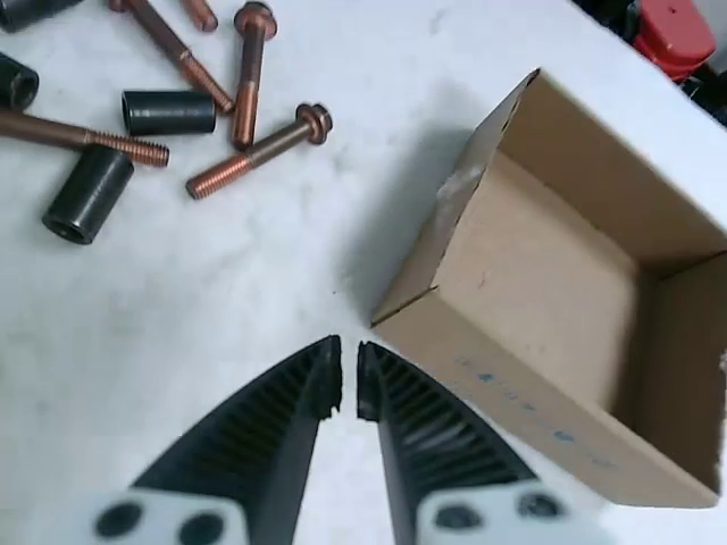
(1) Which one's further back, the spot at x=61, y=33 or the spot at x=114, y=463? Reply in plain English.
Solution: From the camera's viewpoint, the farther of the spot at x=61, y=33 and the spot at x=114, y=463 is the spot at x=61, y=33.
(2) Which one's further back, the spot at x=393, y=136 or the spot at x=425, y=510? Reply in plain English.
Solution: From the camera's viewpoint, the farther of the spot at x=393, y=136 and the spot at x=425, y=510 is the spot at x=393, y=136.
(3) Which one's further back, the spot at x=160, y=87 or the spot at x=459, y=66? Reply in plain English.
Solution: From the camera's viewpoint, the farther of the spot at x=160, y=87 and the spot at x=459, y=66 is the spot at x=459, y=66.
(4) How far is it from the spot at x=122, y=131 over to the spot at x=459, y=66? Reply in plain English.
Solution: The straight-line distance between the spot at x=122, y=131 and the spot at x=459, y=66 is 193 millimeters.
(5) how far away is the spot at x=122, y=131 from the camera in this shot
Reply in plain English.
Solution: The camera is separated from the spot at x=122, y=131 by 205 millimeters.
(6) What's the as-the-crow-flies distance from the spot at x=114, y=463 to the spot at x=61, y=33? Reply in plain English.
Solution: Taking depth into account, the spot at x=114, y=463 and the spot at x=61, y=33 are 169 millimeters apart.
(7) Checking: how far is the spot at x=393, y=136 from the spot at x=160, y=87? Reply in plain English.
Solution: distance from the spot at x=393, y=136 to the spot at x=160, y=87 is roughly 111 millimeters
